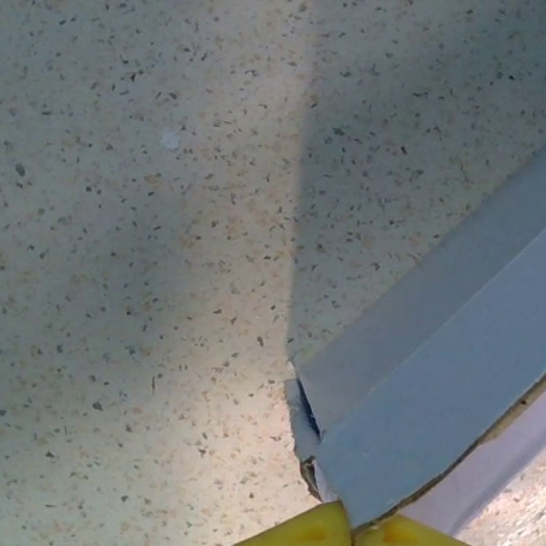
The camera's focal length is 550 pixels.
The distance separating the box at (x=531, y=309) from the fingertips is 2 in.
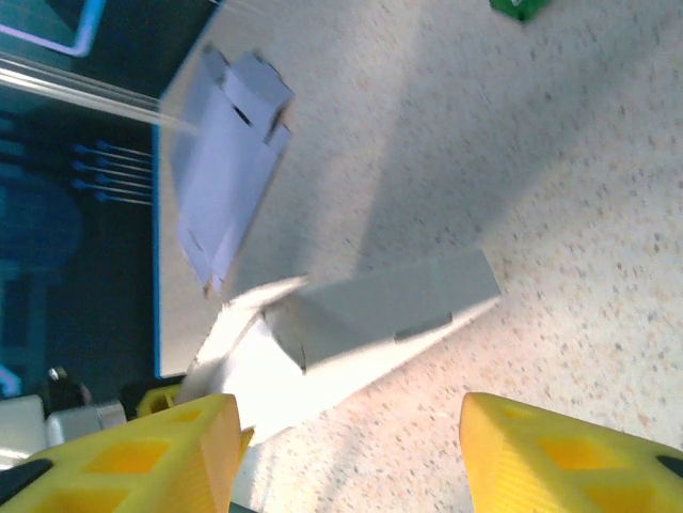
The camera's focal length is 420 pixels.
The distance separating the box at (x=374, y=310) from the fingertips is 3 in.
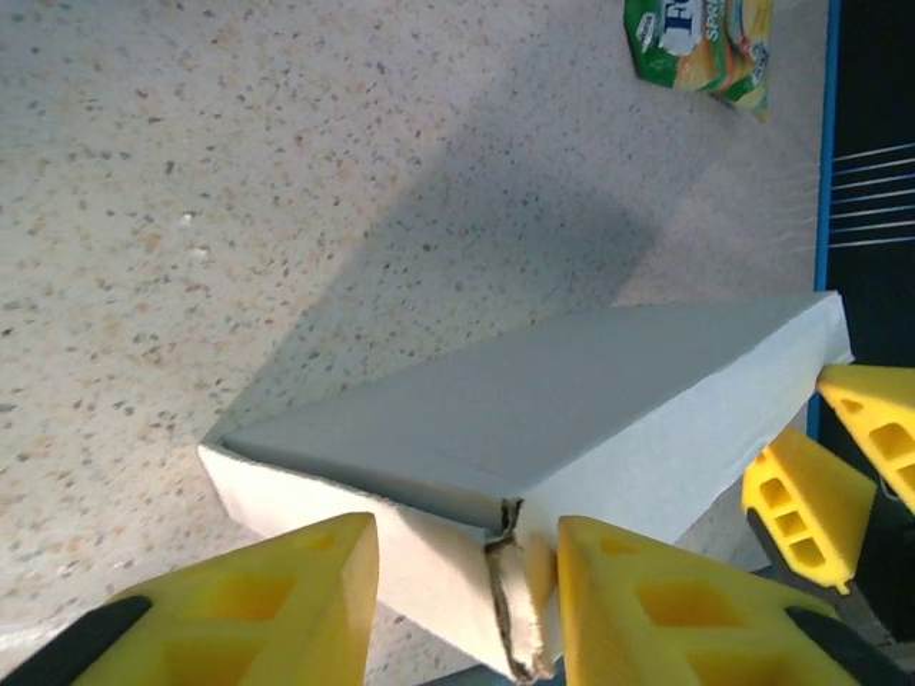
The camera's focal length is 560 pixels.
The distance separating the snack bag at (x=701, y=43) from the fingertips is 15 in.
